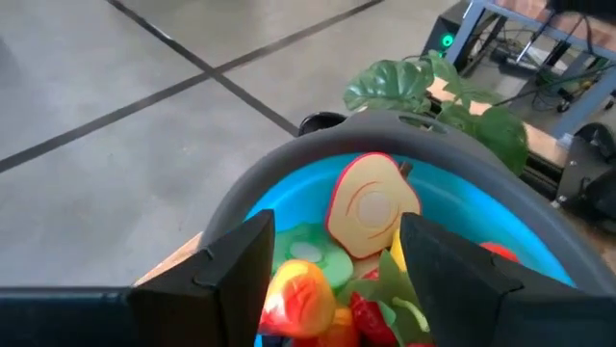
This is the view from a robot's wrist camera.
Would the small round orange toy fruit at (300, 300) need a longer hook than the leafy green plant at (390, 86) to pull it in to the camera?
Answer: no
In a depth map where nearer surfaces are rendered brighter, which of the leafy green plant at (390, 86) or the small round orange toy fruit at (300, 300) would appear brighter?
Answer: the small round orange toy fruit
